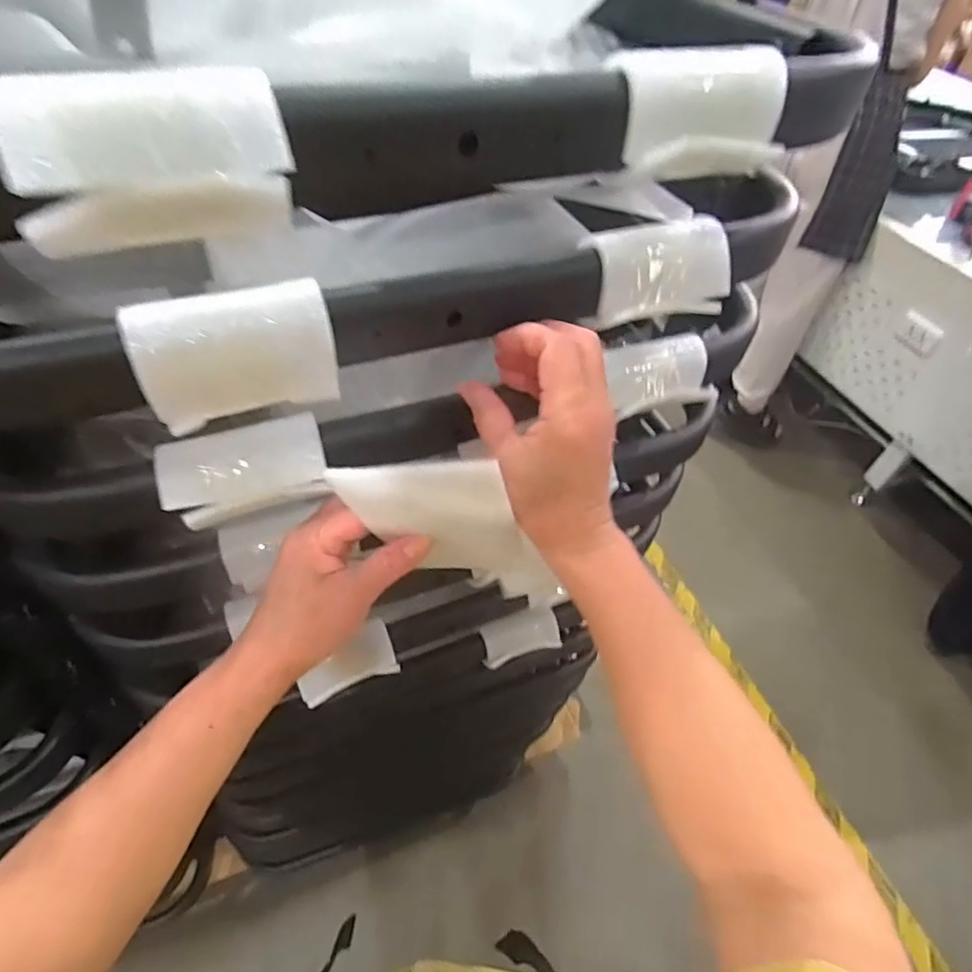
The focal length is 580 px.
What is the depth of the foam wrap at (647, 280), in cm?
32.4
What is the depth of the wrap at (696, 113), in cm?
26.0
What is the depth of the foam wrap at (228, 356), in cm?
26.1
